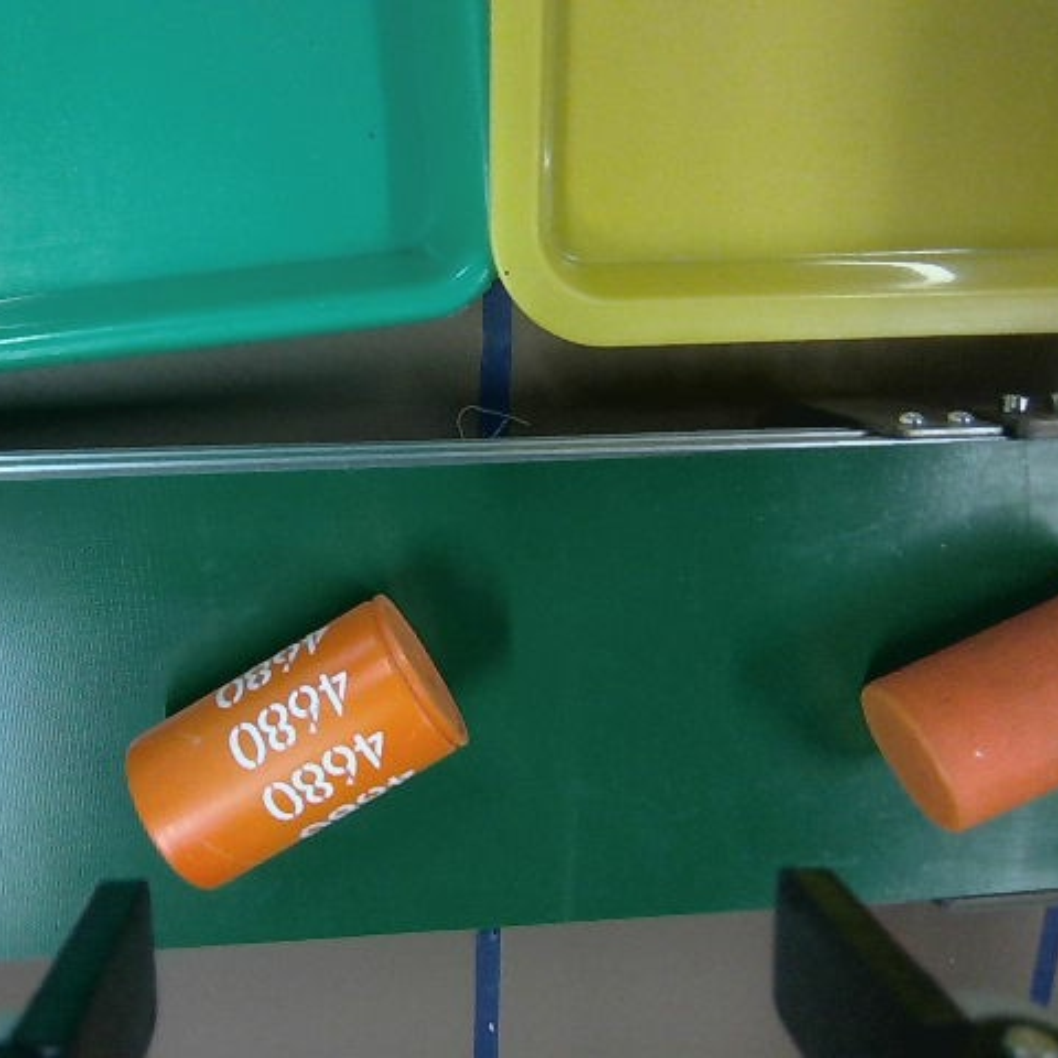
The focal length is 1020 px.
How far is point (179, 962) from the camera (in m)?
0.393
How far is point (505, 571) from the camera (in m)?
0.285
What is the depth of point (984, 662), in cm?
28.3
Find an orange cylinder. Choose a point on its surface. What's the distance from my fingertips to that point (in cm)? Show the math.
Where the fingertips would meet: pixel (458, 905), depth ≈ 16.0 cm
Orange cylinder: pixel (344, 715), depth ≈ 24.9 cm
Ahead = object depth - fingertip depth = 24.9 - 16.0 = 8.9 cm
Right of the fingertips ≈ -2.2 cm
Down from the fingertips ≈ -1.3 cm
Straight-line distance = sqrt(ahead^2 + right^2 + down^2) = sqrt(8.9^2 + (-2.2)^2 + (-1.3)^2) = 9.3 cm
